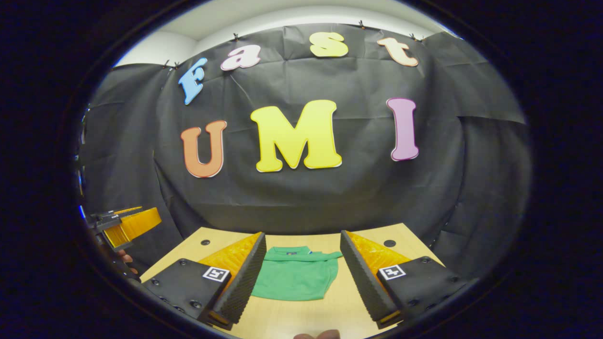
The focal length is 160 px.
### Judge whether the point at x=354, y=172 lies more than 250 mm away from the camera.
Yes

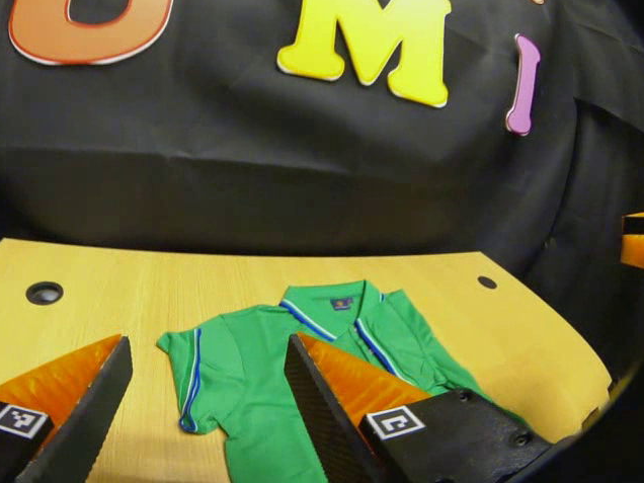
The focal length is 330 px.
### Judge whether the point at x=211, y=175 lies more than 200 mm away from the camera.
Yes

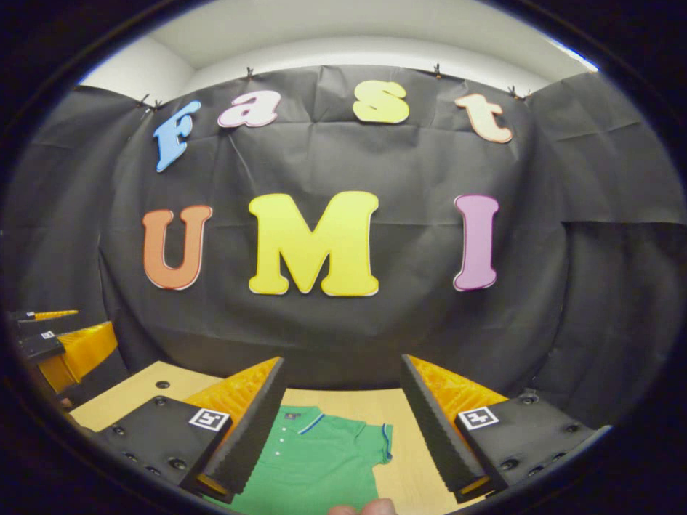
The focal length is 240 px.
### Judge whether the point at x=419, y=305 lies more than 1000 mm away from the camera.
No

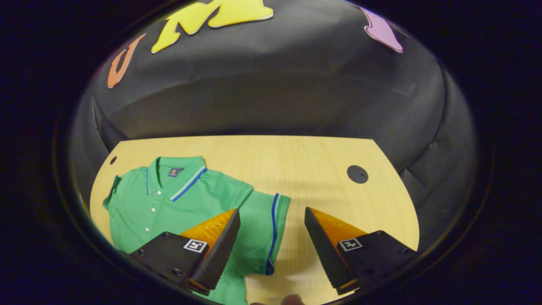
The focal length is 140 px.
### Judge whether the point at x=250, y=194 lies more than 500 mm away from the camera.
No

